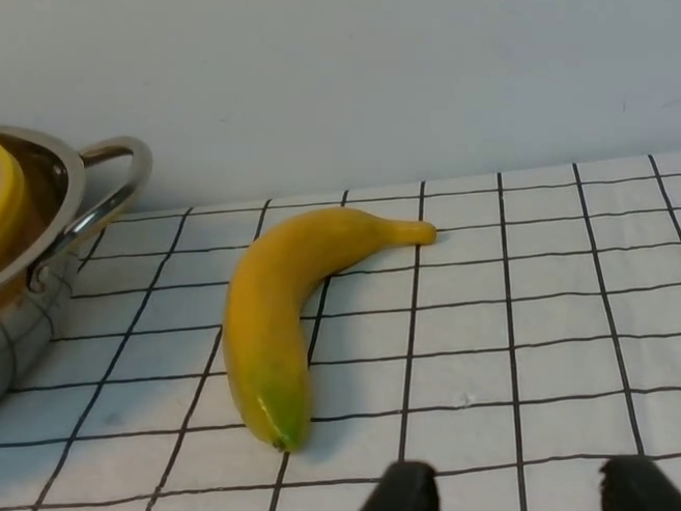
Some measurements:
Which is closer: the point at x=398, y=262, the point at x=550, y=482?
Answer:
The point at x=550, y=482, I think.
distance from camera to the point at x=45, y=204 in cm?
Answer:
Its depth is about 48.8 cm.
how far away is the point at x=398, y=262 from the point at x=46, y=152
In cm, please.
Answer:
Best guess: 18.4 cm.
How far away does the point at x=510, y=41 sit from the point where this was shot in cm?
Answer:
Roughly 53.9 cm from the viewpoint.
camera to the point at x=80, y=229 distance pls
In cm, please.
Answer:
Roughly 42.5 cm from the viewpoint.
How far into the scene is the point at x=52, y=22, counting from the camera in cm?
Answer:
The camera is 56.1 cm from the point at x=52, y=22.
